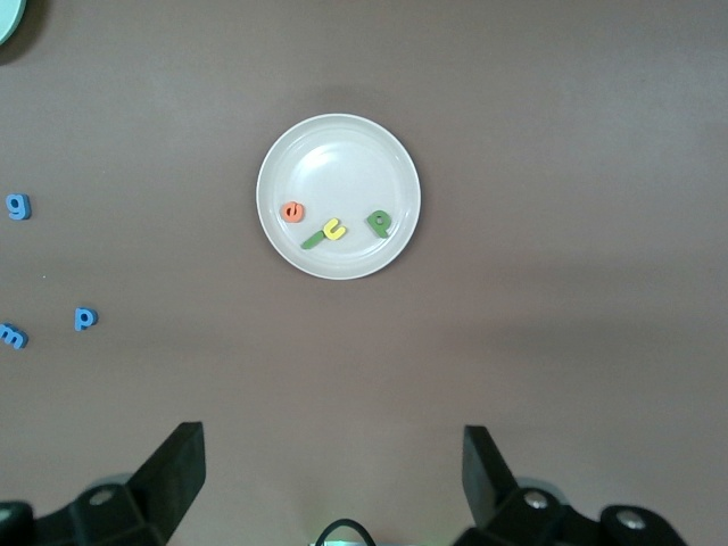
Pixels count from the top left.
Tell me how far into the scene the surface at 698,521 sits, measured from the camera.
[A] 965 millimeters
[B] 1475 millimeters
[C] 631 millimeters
[C] 631 millimeters
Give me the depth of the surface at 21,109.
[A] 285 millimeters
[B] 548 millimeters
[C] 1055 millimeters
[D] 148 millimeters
[B] 548 millimeters
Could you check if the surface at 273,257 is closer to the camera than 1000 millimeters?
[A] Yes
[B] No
[A] Yes
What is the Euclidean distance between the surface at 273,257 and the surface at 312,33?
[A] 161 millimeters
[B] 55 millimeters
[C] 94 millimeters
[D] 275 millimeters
[D] 275 millimeters
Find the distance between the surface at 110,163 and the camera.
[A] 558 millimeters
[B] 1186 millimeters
[A] 558 millimeters
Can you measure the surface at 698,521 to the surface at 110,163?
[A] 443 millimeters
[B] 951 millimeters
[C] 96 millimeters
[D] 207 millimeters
[B] 951 millimeters
